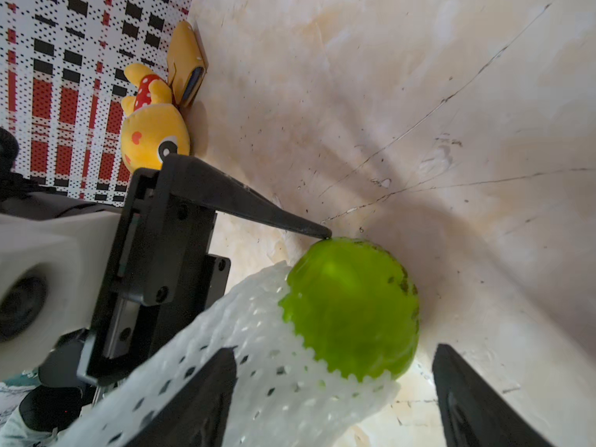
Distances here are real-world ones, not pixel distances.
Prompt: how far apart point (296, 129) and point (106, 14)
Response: ~47.1 cm

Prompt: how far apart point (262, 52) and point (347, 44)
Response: ~12.3 cm

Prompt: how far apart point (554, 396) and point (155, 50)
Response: ~69.5 cm

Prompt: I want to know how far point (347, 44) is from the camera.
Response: Depth: 19.8 cm.

